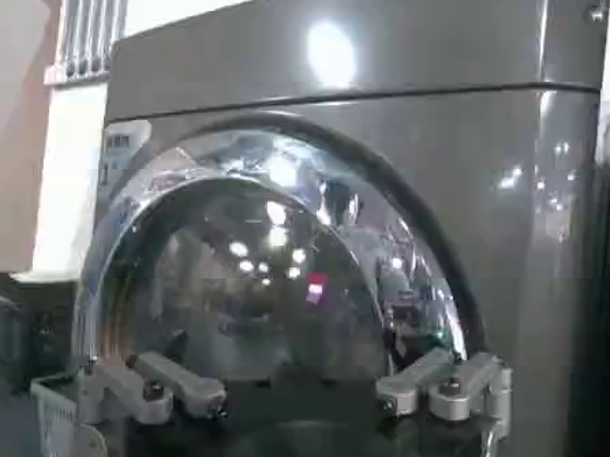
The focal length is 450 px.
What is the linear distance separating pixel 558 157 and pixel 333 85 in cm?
24.4

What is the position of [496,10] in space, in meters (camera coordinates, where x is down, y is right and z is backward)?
(-0.221, 0.193, -0.467)

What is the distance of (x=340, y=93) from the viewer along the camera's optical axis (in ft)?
1.706

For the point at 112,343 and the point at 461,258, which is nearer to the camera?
the point at 461,258

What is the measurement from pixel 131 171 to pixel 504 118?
0.493m

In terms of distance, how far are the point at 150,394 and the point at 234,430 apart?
1.08 inches

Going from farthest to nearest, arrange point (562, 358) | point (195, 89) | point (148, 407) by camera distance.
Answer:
point (195, 89) → point (562, 358) → point (148, 407)

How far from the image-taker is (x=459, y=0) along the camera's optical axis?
1.580 ft

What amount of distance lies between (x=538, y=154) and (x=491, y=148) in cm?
4.1

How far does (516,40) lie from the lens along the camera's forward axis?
457mm

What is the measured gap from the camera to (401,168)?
0.486 metres

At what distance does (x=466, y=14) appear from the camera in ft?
1.568

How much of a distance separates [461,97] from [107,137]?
511mm

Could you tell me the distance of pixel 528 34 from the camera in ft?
1.490

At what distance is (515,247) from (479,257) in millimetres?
32

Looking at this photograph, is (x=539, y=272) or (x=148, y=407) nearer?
(x=148, y=407)

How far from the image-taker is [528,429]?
1.410 ft

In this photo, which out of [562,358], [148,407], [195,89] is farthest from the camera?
[195,89]

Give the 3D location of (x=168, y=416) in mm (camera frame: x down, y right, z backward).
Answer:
(56, -41, -130)

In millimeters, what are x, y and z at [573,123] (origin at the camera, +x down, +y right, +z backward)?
(-100, 254, -443)

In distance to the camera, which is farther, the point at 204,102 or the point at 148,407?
the point at 204,102

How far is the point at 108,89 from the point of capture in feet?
2.251

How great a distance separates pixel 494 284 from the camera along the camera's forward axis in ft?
1.450
